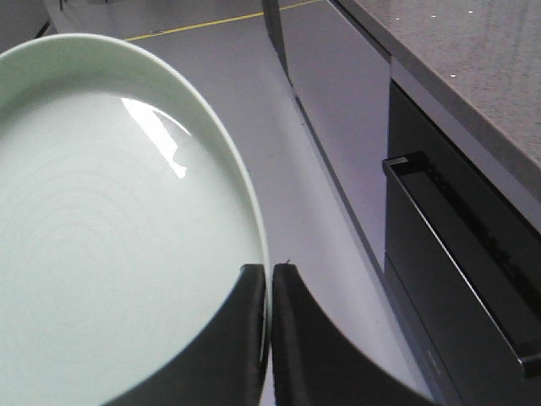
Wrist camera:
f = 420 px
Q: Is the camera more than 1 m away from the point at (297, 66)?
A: yes
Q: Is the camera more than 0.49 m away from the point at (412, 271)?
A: yes
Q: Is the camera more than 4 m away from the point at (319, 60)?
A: no
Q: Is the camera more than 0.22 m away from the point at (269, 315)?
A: no
